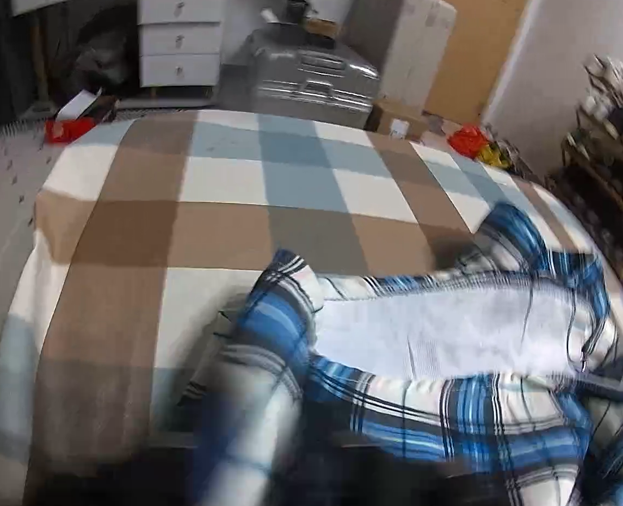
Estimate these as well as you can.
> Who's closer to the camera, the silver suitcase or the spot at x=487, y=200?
The spot at x=487, y=200.
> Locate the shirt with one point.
x=454, y=401
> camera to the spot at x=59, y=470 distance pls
About 7.5 cm.
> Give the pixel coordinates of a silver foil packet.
No silver foil packet in view, so I can't say.
